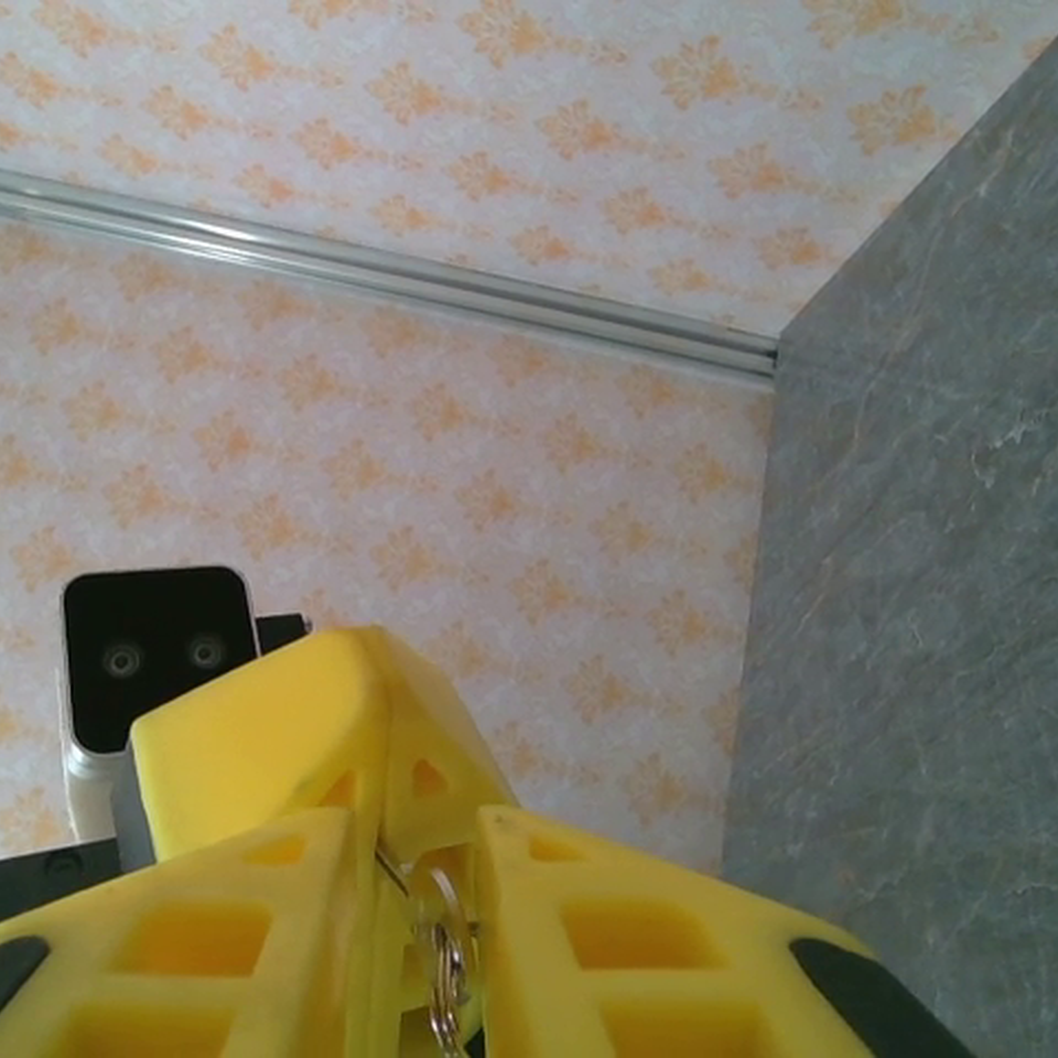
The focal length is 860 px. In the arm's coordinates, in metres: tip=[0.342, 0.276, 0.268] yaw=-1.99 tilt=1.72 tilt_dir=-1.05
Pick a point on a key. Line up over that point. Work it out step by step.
Key: at (446, 964)
Going straight down, the gripper lands: right of the picture
Gap right in the picture ≈ -0.016 m
Gap up in the picture ≈ 0.020 m
Picture right, in the arm's axes = (cos(yaw), sin(yaw)) = (cos(-1.99), sin(-1.99)) = (-0.407, -0.913)
Picture up, in the arm's axes = (-sin(yaw), cos(yaw)) = (0.913, -0.407)
Move = gap right * picture right + gap up * picture up = -0.016 * (-0.407, -0.913) + 0.020 * (0.913, -0.407) = (0.025, 0.006) m
New position = tip + move = (0.342, 0.276) + (0.025, 0.006) = (0.367, 0.282) m
Distance to move = sqrt(0.025^2 + 0.006^2) = 0.026 m
Lined up before moving (within 0.02 m)? 0.026 >= 0.02, so no
